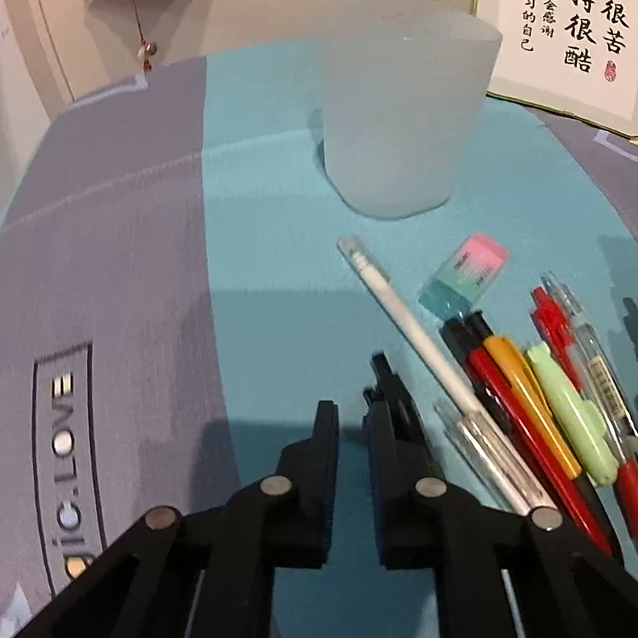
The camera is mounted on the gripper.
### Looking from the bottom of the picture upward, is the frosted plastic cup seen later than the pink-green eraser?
Yes

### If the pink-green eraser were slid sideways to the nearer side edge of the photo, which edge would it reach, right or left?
Right

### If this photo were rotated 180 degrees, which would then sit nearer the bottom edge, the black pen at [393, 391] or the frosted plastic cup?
The frosted plastic cup

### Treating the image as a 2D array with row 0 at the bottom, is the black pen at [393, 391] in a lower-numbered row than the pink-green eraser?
Yes

